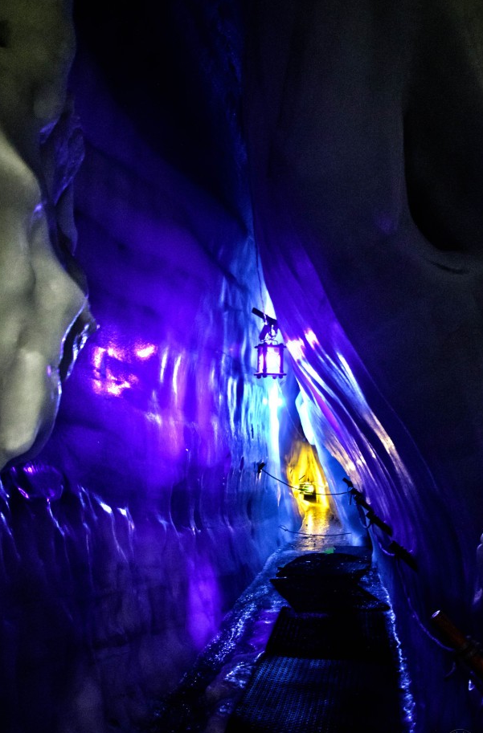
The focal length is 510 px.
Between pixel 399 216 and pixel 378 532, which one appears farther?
pixel 378 532

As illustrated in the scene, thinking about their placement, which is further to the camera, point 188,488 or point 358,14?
point 188,488

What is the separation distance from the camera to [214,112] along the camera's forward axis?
21.5ft

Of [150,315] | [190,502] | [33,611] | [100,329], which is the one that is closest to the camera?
[33,611]

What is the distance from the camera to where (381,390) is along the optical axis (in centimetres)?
422

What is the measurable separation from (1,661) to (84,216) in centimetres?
329

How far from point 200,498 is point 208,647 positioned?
1861mm

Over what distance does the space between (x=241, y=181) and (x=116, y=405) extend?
4.70 m

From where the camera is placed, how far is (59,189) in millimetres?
3378

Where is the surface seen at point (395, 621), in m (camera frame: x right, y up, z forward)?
(1.86, -3.08, 6.20)

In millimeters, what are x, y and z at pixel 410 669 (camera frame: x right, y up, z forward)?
(1514, -2722, 4620)

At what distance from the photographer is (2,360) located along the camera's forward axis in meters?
2.47

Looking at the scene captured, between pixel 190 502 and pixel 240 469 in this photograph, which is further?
pixel 240 469

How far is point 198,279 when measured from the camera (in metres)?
6.57

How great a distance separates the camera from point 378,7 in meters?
3.42

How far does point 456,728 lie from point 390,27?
427 cm

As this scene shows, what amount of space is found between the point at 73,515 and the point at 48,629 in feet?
2.66

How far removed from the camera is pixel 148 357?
5.34m

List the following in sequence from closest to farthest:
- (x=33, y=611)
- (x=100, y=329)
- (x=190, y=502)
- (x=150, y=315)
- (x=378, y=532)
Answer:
(x=33, y=611) < (x=100, y=329) < (x=150, y=315) < (x=190, y=502) < (x=378, y=532)

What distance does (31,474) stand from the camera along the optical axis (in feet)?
11.4

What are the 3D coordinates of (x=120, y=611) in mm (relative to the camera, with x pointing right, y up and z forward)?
(-961, -1940, 4057)

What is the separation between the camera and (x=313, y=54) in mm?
4072

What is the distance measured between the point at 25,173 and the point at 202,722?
402cm
